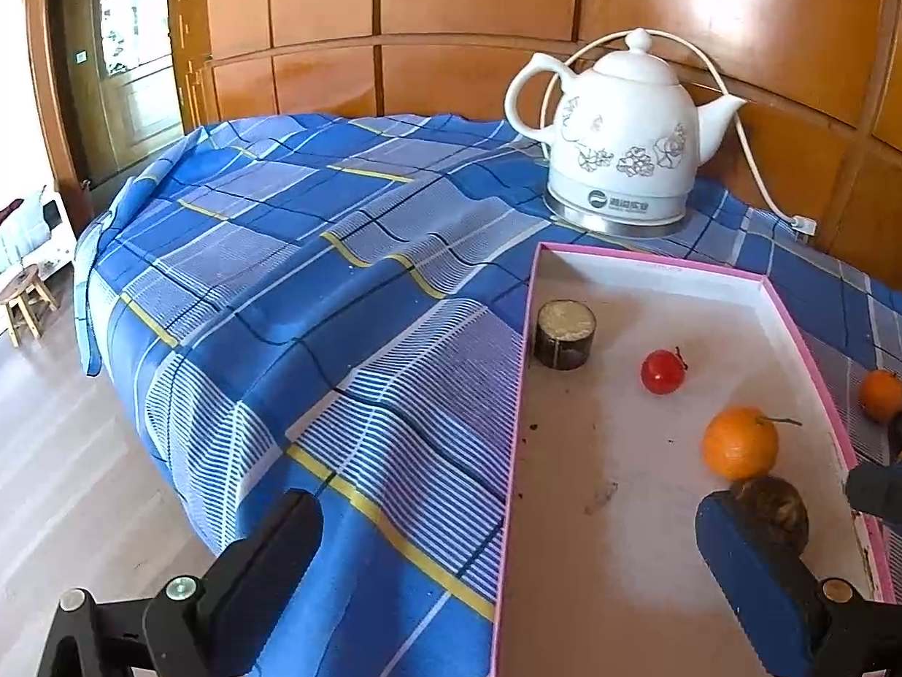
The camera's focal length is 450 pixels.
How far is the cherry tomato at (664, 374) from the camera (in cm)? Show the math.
True size ~ 2.6 cm
Opposite edges: (654, 351), (672, 392)
Size in the image = sqrt((672 - 654)**2 + (392 - 351)**2) = 45 px
Depth = focal length * true size / size in the image = 450 * 2.6 / 45 = 26.0 cm
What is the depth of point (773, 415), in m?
0.250
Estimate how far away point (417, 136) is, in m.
0.629
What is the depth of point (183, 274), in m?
0.345
